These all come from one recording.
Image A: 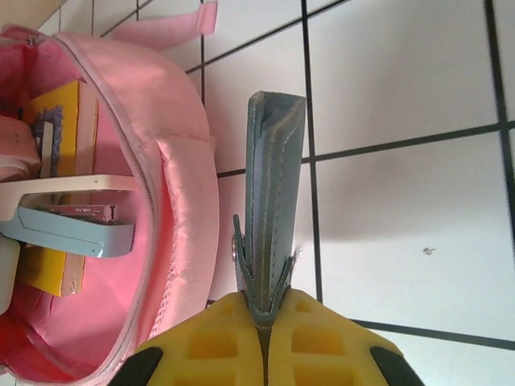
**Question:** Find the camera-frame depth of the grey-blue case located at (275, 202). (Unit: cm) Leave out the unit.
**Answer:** 7.4

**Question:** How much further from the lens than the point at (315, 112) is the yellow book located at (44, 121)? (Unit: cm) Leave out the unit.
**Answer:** 12.8

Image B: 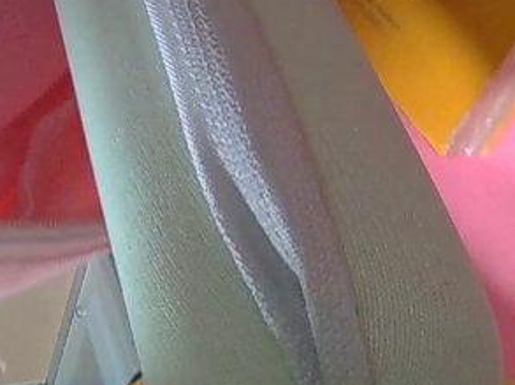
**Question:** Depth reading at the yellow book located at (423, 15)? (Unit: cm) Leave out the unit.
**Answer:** 20.4

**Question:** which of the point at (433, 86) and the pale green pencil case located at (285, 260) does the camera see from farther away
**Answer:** point at (433, 86)

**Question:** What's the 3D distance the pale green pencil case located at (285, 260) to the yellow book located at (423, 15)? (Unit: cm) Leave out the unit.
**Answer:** 15.5

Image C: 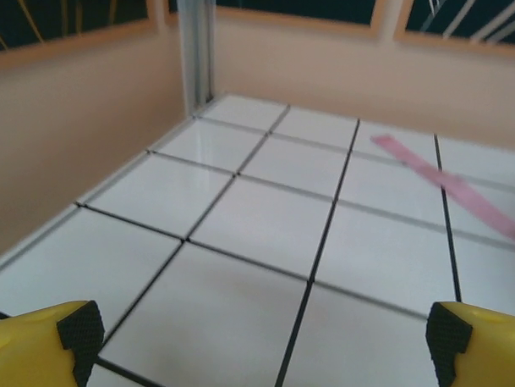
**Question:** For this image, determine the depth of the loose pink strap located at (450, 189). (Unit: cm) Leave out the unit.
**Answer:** 33.7

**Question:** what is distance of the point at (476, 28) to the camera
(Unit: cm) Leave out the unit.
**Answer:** 38.6

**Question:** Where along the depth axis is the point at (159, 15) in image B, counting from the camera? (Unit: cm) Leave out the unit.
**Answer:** 8.2

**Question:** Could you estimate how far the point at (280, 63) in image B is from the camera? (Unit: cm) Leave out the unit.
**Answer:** 7.8

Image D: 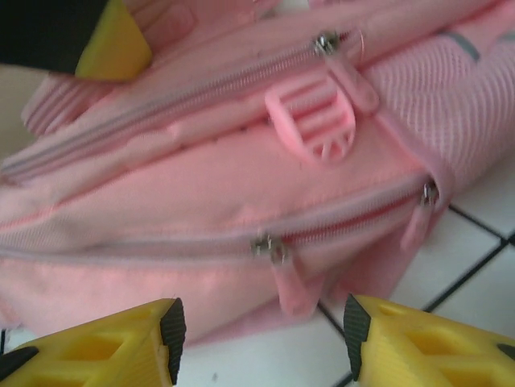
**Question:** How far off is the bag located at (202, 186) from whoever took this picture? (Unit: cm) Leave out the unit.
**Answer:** 13.0

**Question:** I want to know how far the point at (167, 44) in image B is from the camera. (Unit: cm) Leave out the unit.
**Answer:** 8.0

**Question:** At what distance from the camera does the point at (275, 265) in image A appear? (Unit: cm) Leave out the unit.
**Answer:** 7.8

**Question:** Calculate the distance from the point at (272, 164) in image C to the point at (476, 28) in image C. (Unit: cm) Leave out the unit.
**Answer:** 29.0

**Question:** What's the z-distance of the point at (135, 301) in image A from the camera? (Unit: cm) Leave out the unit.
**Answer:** 16.9

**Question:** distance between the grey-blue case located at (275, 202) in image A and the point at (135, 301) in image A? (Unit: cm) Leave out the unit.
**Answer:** 12.9

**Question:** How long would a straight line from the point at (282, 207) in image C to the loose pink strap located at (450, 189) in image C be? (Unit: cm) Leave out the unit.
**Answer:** 18.0

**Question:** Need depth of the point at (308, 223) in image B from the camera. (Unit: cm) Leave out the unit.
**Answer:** 6.9

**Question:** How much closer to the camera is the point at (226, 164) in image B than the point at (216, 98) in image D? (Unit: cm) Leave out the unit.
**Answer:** 6.1

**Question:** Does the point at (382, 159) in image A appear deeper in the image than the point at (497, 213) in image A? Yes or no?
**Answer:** yes

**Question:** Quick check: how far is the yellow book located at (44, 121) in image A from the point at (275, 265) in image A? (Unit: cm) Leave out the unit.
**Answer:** 36.1

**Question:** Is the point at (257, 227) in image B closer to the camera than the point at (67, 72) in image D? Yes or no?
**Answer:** yes

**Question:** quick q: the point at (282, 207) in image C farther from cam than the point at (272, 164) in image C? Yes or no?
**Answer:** no

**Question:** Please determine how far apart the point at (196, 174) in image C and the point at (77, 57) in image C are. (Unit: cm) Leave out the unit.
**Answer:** 15.4

